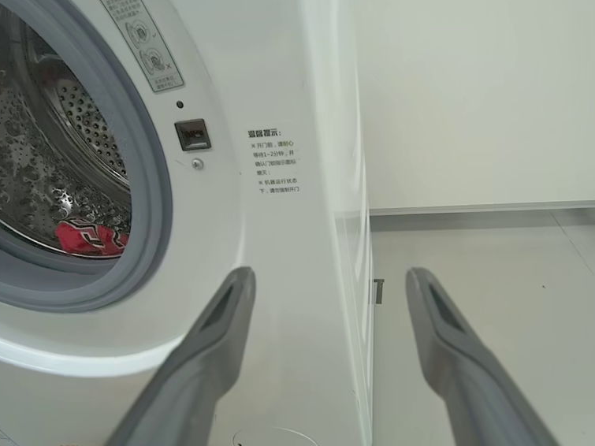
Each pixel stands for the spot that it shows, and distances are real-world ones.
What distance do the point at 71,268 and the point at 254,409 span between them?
0.822 feet

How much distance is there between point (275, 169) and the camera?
26.8 cm

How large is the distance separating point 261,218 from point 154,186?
8.5 centimetres

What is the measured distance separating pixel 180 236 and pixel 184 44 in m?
0.144

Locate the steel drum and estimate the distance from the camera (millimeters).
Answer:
(12, 150), 598 millimeters

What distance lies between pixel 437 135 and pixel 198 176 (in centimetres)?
65.8

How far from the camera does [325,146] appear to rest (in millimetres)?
261

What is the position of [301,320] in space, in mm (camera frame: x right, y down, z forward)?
(3, 84, 333)

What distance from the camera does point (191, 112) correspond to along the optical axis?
0.906ft

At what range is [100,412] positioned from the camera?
1.474 feet

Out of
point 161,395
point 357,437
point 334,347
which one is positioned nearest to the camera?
point 161,395

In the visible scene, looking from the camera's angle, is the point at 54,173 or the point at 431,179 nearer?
the point at 54,173

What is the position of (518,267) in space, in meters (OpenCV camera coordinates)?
(0.470, 0.093, 0.803)

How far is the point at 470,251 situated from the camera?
2.864ft

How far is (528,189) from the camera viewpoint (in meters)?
0.854

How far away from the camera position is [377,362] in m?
0.634

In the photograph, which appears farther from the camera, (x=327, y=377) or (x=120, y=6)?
(x=327, y=377)

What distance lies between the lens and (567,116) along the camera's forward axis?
76.3cm
